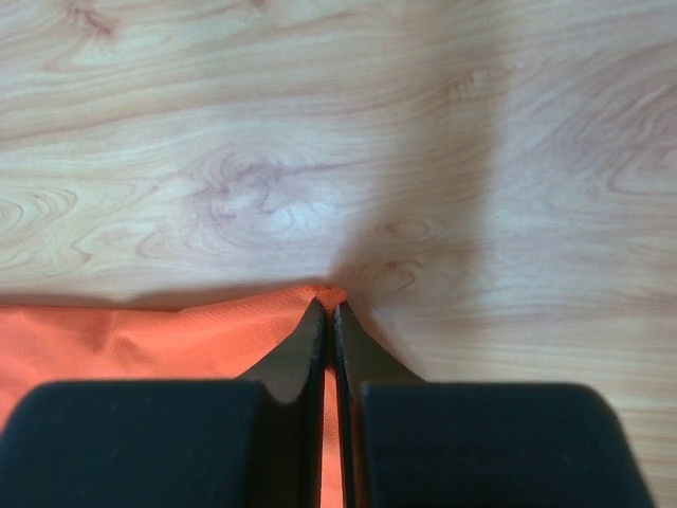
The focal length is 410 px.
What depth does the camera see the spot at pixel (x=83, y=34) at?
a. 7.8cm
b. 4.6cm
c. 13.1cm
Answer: c
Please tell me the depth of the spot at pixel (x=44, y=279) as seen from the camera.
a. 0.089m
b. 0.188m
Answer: b
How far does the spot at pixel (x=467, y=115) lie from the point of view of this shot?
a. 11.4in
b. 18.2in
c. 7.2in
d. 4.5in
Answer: d
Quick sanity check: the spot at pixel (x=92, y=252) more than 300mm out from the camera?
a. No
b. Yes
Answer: a
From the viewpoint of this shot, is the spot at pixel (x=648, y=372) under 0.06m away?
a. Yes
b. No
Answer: b
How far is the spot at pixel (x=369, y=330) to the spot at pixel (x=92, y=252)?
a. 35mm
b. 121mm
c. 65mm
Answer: b
